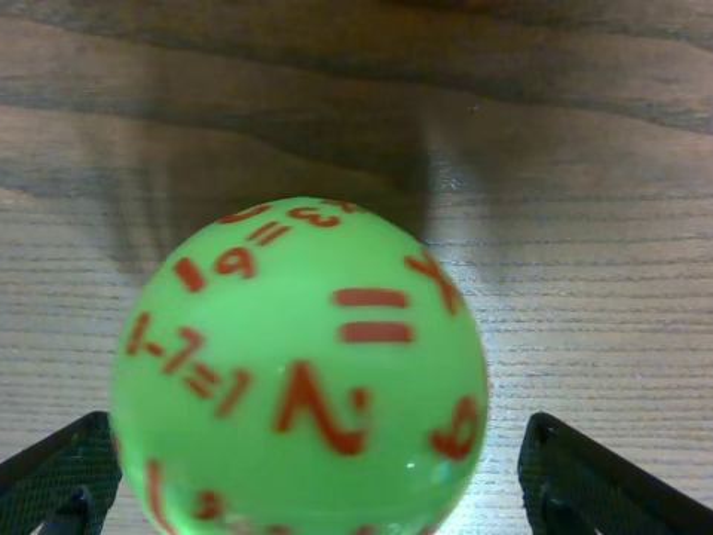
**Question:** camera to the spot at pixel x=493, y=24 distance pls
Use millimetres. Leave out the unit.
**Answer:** 99

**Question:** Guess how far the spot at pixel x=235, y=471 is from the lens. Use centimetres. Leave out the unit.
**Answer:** 6.7

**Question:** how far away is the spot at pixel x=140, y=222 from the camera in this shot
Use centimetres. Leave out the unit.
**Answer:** 11.0

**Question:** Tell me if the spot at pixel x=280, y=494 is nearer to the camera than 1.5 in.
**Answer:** No.

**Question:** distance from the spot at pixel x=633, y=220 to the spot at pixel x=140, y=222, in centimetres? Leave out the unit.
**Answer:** 11.6

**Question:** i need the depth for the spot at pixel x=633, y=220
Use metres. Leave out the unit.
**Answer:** 0.119

